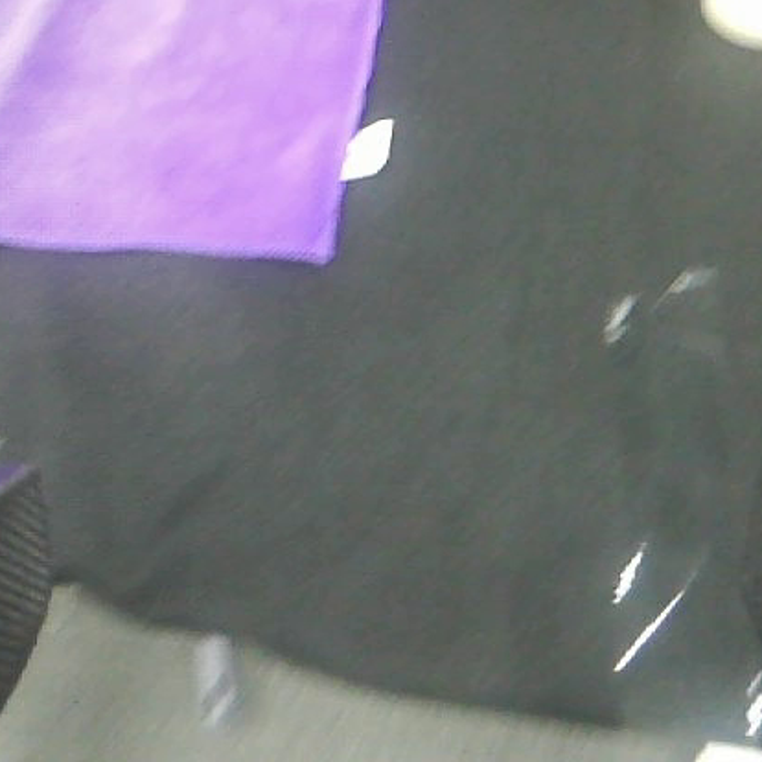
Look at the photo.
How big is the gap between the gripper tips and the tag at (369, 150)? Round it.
Approx. 0.34 meters
